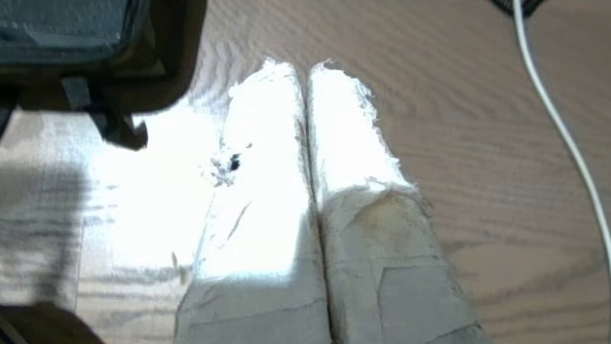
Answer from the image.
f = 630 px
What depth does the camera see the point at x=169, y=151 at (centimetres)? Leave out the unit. 68.2
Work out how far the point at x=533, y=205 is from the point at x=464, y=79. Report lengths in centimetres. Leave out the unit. 15.6
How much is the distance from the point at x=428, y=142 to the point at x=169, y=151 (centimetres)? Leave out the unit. 28.8
